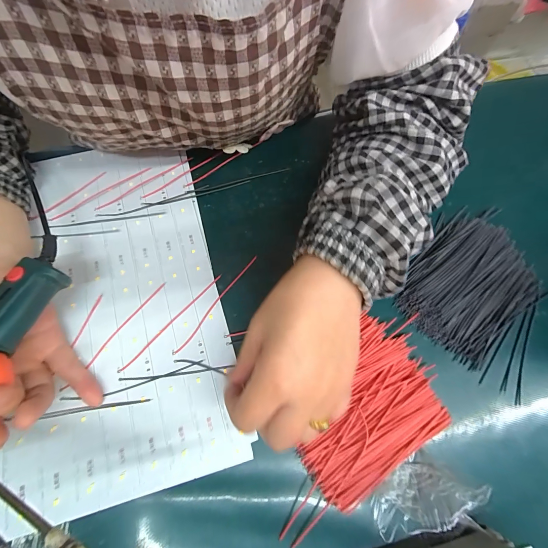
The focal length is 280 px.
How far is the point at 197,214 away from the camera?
0.950 feet

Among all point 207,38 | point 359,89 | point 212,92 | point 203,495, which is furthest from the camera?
point 359,89

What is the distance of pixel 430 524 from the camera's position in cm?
21.0

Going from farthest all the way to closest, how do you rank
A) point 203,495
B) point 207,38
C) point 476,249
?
point 476,249 → point 203,495 → point 207,38

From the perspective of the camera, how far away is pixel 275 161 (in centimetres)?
32.8

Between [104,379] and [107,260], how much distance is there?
0.11 meters

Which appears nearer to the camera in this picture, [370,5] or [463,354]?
[370,5]

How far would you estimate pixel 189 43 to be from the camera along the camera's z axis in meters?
0.16

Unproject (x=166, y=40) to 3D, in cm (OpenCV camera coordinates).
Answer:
(-6.2, -13.3, 15.7)

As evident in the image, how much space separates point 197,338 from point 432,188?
0.23 metres

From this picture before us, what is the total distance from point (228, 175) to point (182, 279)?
0.414 ft

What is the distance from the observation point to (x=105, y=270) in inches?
10.43

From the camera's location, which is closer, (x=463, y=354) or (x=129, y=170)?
(x=463, y=354)

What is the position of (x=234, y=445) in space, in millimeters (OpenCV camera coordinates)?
(-32, 135, 227)

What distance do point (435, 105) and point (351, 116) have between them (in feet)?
0.21

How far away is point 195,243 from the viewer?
0.28 metres

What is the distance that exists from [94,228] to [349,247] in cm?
24.8

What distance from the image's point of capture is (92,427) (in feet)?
0.73

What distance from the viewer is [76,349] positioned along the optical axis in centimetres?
23.9

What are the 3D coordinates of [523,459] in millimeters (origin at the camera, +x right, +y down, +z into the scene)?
(201, 150, 241)

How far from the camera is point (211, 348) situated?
0.814 feet

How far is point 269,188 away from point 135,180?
144 mm

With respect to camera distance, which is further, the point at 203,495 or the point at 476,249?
the point at 476,249
